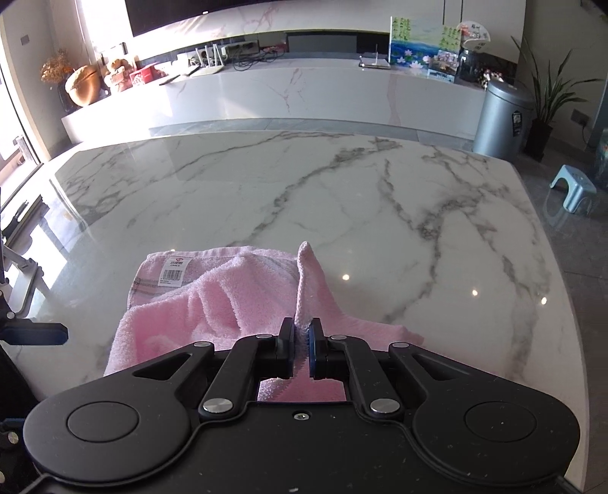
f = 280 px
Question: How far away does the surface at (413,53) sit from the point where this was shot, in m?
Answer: About 1.162 metres.

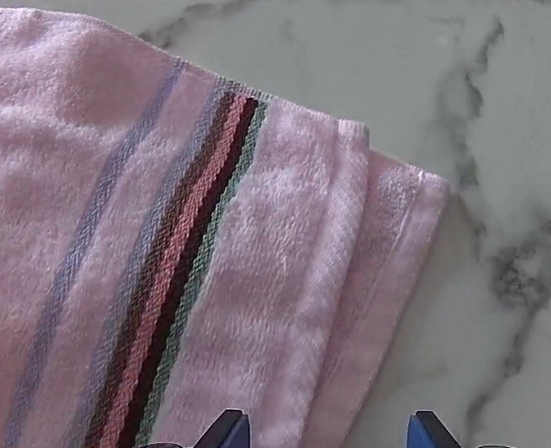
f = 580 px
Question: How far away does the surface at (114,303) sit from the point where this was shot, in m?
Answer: About 0.189 metres.

